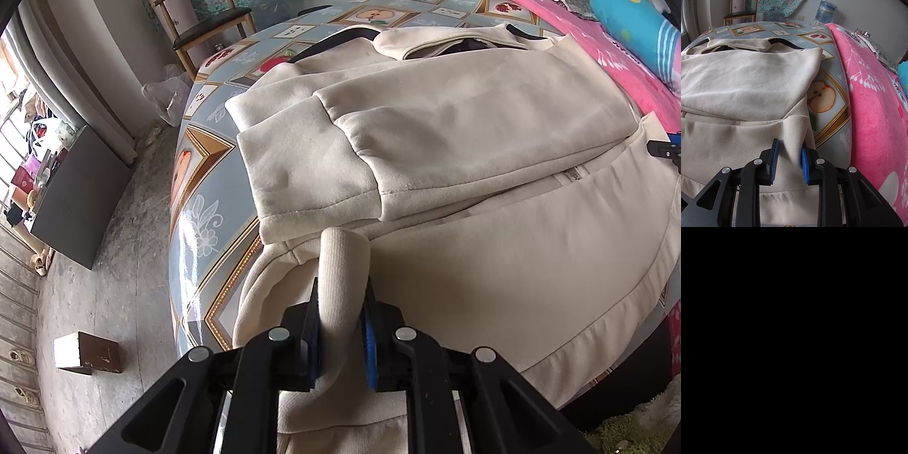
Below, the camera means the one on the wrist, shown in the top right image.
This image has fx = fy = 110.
Q1. Guess how far the pink blanket at (877, 104) is from the lens.
A1. approx. 19.2 centimetres

Q2. Guess how far the point at (754, 25) is from the lens.
A2. approx. 35.0 centimetres

Q3. Guess how far the point at (713, 73) is from the lens.
A3. approx. 15.8 centimetres

Q4. Guess how far the point at (810, 136) is from the lens.
A4. approx. 12.8 centimetres

Q5. Guess how far the point at (767, 145) is from the lens.
A5. approx. 12.2 centimetres

